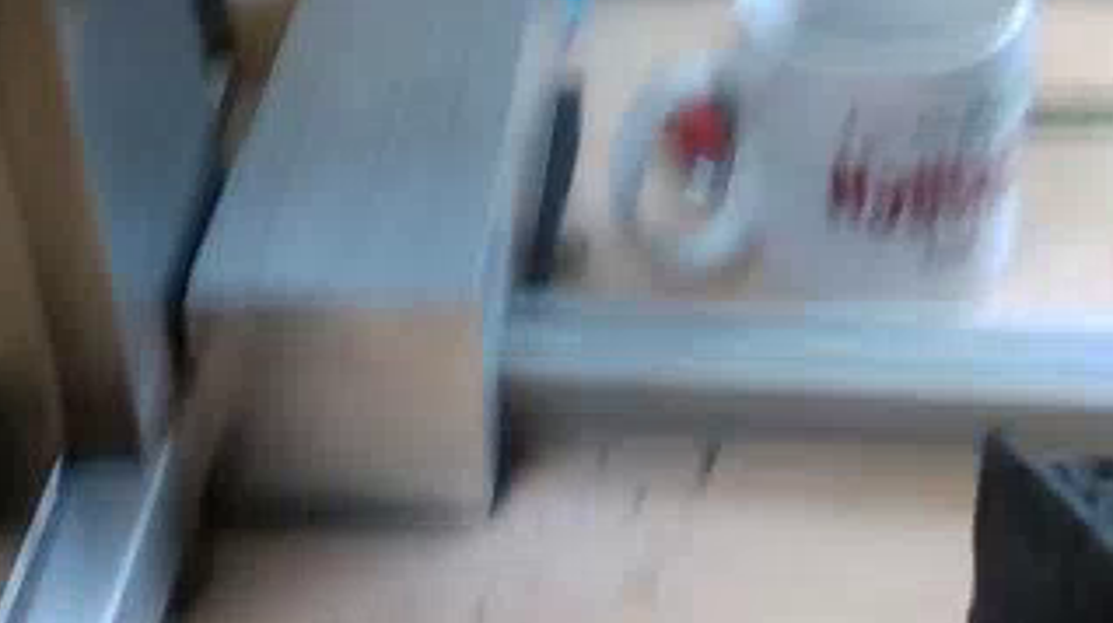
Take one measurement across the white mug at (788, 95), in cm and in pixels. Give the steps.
Actual size ≈ 10.6 cm
Endpoints: (653, 77), (1024, 128)
Apparent size = √((1024 - 653)² + (128 - 77)²) = 374 px
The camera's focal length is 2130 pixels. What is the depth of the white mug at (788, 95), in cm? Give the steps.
Distance from the camera = focal length × actual size / apparent size = 2130 × 10.6 / 374 = 60.4 cm
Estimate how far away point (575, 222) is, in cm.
70.3
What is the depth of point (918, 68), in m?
0.593
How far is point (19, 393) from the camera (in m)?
0.541
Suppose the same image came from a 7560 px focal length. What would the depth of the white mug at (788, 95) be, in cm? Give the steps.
Distance from the camera = focal length × actual size / apparent size = 7560 × 10.6 / 374 = 214.3 cm
